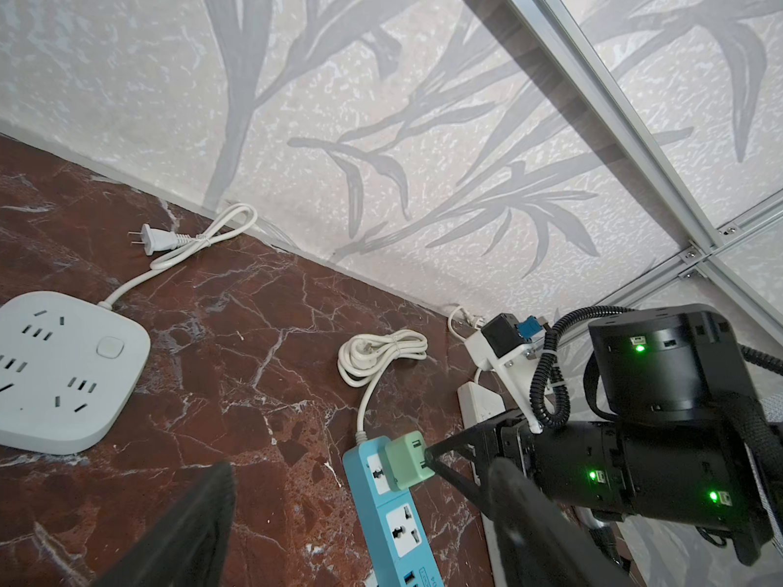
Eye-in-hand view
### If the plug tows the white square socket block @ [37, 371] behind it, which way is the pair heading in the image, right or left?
right

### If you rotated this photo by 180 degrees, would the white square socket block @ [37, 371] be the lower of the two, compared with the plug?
yes

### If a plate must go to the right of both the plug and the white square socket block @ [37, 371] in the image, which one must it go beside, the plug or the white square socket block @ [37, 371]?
the plug

